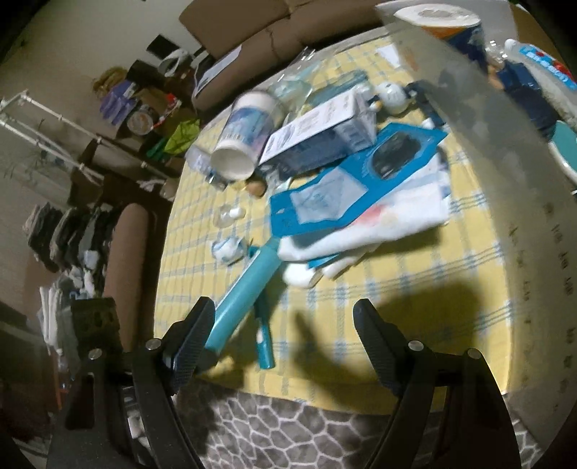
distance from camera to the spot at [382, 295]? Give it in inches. about 6.3in
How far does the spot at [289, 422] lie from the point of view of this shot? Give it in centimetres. about 15.9cm
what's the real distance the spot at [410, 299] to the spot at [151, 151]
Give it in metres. about 1.857m
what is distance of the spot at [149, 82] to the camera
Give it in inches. about 45.5in
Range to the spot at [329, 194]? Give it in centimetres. about 17.9cm
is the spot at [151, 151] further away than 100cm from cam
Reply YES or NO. YES
